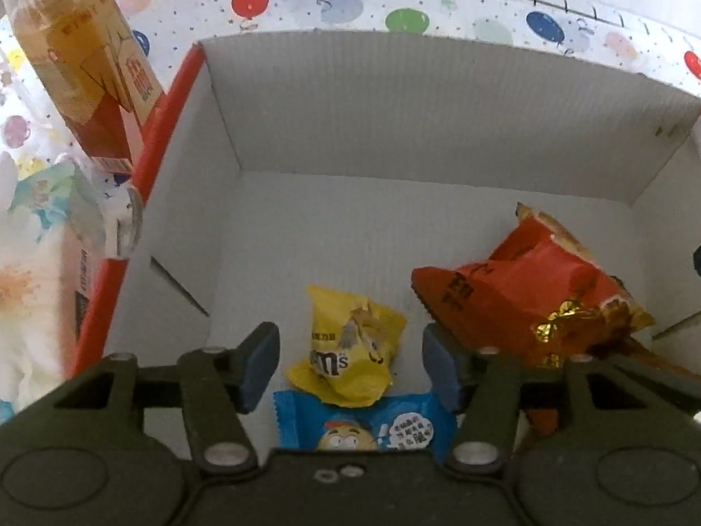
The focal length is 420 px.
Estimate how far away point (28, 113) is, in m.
0.212
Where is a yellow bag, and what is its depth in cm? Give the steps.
Position in the image: (348, 349)
Endpoints: (333, 404), (358, 296)
Span in pixels = √((358 - 333)² + (404 - 296)²) = 111 px
True span ≈ 5.1 cm
Distance from the camera = focal length · true span / span in pixels = 420 · 5.1 / 111 = 19.3 cm
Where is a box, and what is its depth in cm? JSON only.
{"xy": [419, 103], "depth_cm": 20.7}
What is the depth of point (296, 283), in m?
0.234
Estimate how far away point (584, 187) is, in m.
0.246
